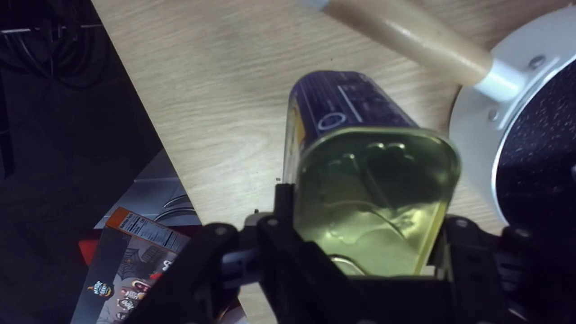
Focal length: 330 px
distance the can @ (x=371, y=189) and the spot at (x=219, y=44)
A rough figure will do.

Approximately 19 centimetres.

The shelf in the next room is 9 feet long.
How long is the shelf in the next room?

The shelf in the next room is 9 feet long.

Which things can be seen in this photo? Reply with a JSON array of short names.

["can", "pan", "wooden table", "printed box", "cables", "gripper"]

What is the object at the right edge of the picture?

It is a pan with a white outside and a dark speckled inside.

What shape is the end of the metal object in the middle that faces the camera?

It is a rectangle with rounded corners.

